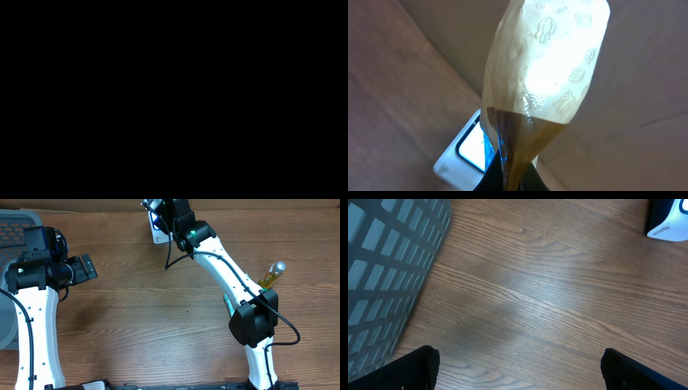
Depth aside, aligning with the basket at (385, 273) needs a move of 137 mm left and 15 mm up.
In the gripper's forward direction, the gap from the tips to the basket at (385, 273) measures 96 mm.
